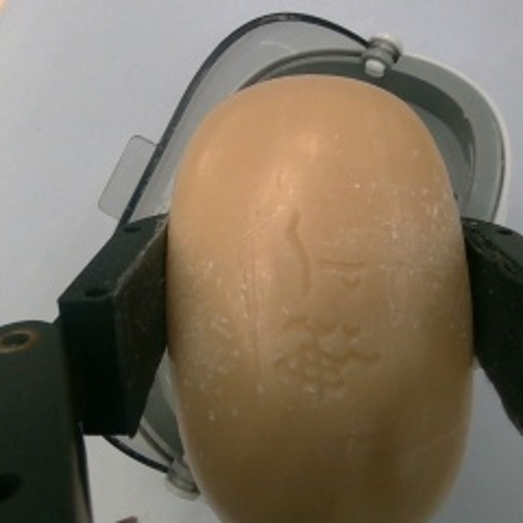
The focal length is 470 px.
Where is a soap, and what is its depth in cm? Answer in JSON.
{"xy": [319, 314], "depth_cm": 7.8}
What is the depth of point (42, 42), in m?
0.20
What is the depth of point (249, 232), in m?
0.08
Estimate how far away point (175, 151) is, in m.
0.11
